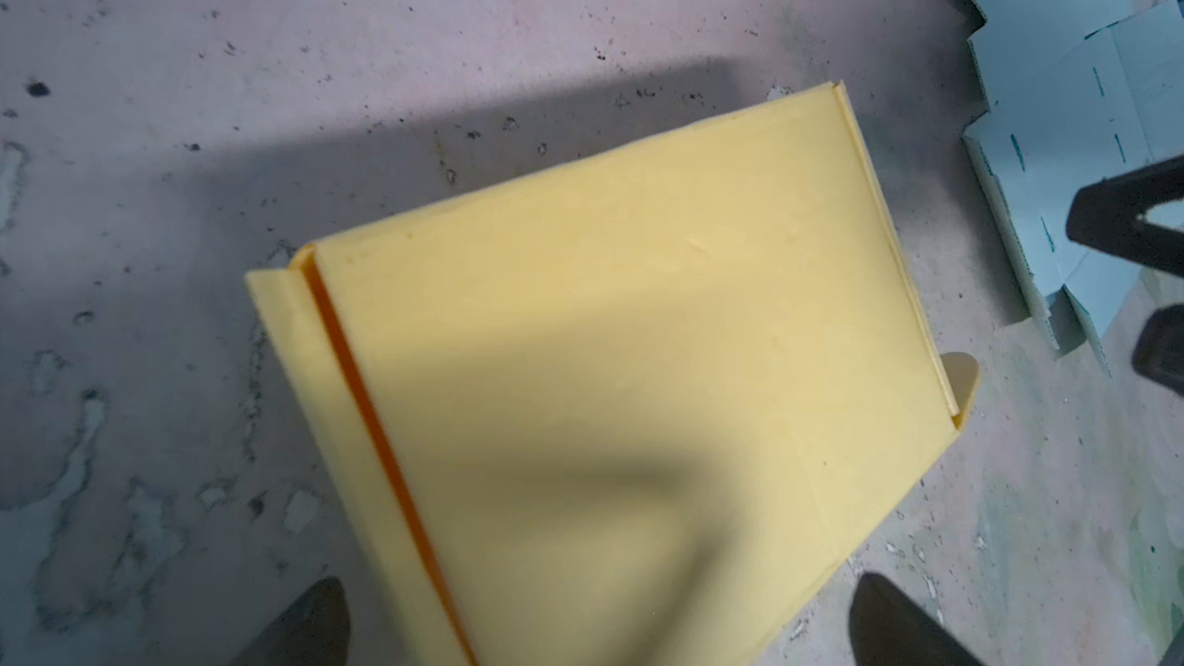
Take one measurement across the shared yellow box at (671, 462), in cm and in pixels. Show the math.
Physical size ≈ 10.2 cm
Edges: (543, 171), (757, 655)
Size in pixels = sqrt((757 - 543)^2 + (655 - 171)^2) = 529 px
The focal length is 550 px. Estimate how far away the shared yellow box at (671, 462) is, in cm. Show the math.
Distance = focal length * physical size / size in pixels = 550 * 10.2 / 529 = 10.6 cm
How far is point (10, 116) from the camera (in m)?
0.102
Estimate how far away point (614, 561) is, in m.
0.099
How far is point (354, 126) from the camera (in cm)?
13.2
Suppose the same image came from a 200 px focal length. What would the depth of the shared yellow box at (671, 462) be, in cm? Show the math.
Distance = focal length * physical size / size in pixels = 200 * 10.2 / 529 = 3.9 cm
